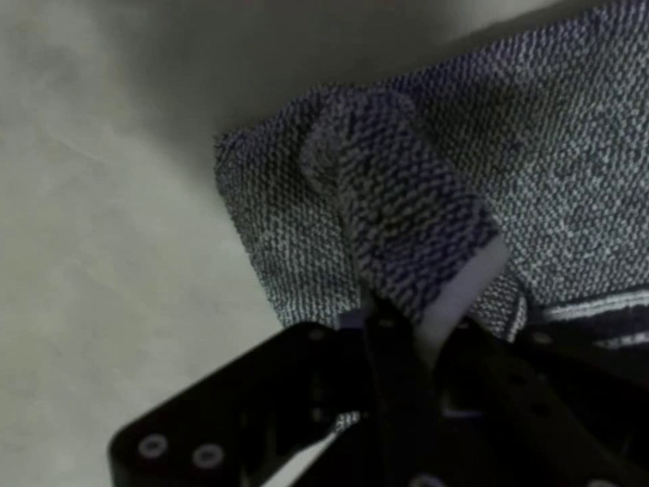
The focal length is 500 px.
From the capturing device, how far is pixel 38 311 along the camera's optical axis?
0.932 feet

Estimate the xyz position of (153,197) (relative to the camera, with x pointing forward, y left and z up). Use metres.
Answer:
(0.256, 0.089, 0.024)

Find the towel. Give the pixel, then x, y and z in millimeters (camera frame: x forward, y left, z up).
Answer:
(606, 175), at (235, -130, 32)

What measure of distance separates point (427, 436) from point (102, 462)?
0.171 feet

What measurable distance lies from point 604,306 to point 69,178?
280mm

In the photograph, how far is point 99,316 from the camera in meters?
0.281

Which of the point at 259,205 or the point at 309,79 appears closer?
the point at 259,205

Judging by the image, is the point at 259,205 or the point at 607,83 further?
the point at 607,83

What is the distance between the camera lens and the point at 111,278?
0.273 m

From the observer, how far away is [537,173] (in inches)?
9.38

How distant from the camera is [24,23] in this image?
0.237 m

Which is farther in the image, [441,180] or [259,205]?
[259,205]

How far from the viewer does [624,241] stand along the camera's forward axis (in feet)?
0.792

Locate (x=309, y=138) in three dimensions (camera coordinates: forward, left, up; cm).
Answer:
(18.3, 0.6, 3.9)

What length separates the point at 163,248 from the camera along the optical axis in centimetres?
26.4

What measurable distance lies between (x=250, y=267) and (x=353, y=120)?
11.9 centimetres

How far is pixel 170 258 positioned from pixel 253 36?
0.396ft

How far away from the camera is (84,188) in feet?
0.849
